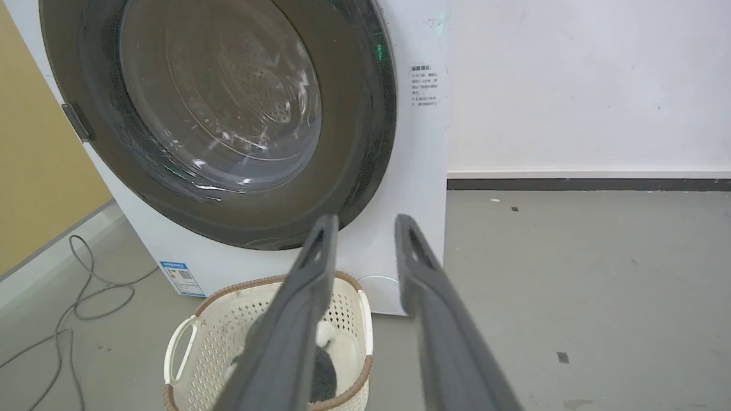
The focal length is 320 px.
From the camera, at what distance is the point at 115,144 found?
471 millimetres

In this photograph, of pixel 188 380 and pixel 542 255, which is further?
pixel 542 255

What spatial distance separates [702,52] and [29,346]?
1762mm

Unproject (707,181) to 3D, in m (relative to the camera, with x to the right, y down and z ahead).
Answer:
(0.985, -0.069, 0.863)

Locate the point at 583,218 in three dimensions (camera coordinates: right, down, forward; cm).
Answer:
(59.6, 3.5, 84.9)

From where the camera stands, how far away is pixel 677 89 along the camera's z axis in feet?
2.489

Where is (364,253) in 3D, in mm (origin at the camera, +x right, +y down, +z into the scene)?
(-1, 83, 542)

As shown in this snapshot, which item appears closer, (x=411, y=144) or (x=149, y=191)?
(x=411, y=144)

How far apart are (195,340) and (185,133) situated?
1.140 feet

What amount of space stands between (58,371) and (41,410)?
8.7 centimetres

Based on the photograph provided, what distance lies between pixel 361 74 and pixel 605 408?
0.622 meters

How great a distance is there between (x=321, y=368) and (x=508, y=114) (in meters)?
0.785

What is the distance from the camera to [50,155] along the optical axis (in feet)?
2.972

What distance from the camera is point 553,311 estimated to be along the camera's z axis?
24.89 inches

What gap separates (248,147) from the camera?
526 millimetres

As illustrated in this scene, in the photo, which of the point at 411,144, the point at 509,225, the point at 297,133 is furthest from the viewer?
the point at 509,225

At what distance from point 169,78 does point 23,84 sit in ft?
2.549

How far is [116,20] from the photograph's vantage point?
0.390m

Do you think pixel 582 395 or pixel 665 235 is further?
pixel 665 235

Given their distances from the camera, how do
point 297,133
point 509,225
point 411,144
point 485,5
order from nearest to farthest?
point 411,144
point 297,133
point 485,5
point 509,225

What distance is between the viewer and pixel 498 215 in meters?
0.905

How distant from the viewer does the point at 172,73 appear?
46.6cm

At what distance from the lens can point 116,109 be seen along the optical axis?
0.455 m
